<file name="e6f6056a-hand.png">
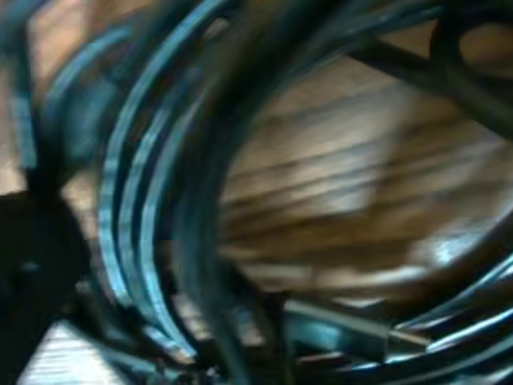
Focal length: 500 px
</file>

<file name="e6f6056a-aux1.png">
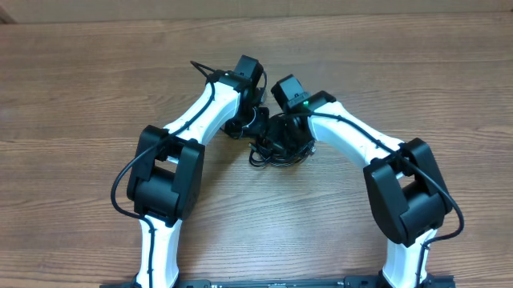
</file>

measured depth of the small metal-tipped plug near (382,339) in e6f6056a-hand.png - 0.102 m
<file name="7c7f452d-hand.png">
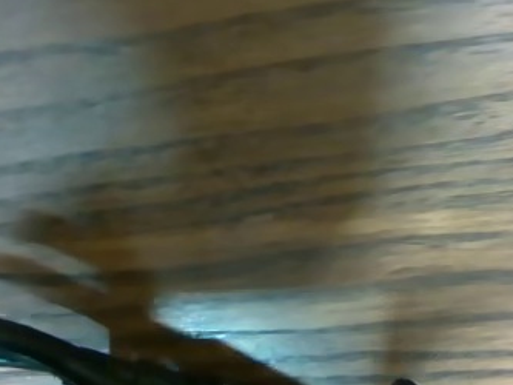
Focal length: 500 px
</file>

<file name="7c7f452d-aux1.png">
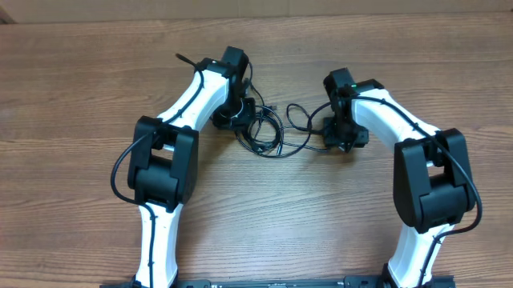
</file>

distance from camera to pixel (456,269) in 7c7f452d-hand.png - 0.090 m
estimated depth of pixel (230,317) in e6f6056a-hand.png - 0.108 m
